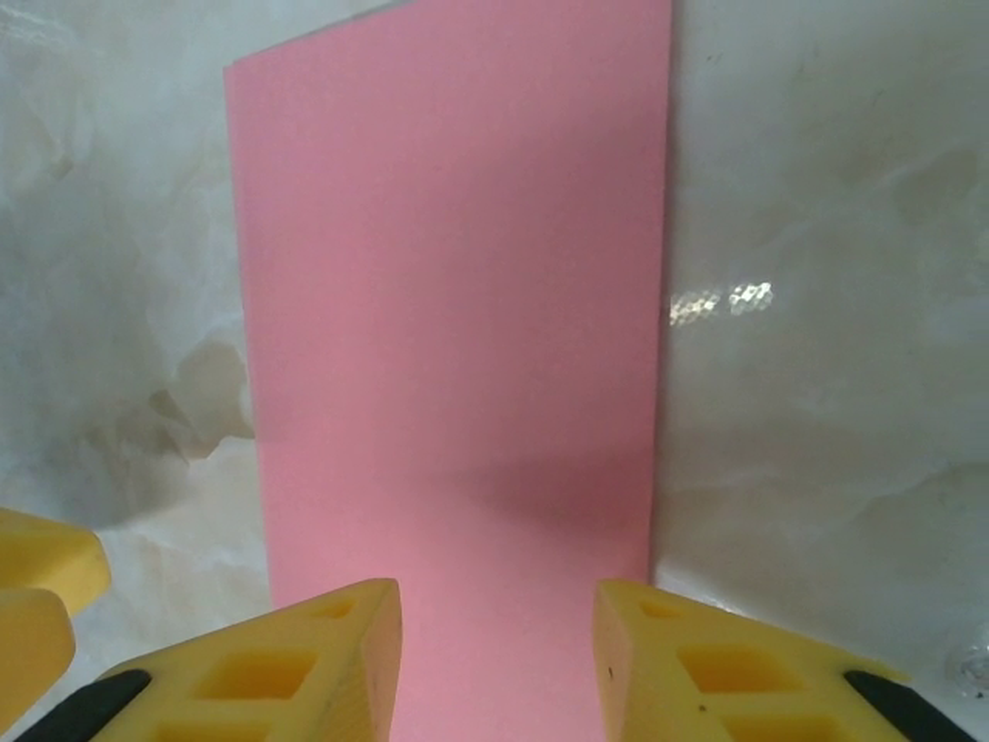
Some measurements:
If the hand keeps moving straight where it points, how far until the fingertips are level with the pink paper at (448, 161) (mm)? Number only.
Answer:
47
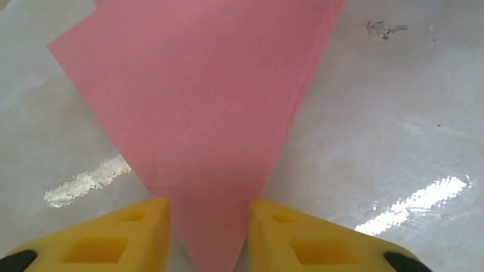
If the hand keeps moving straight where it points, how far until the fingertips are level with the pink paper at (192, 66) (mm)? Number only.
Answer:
32
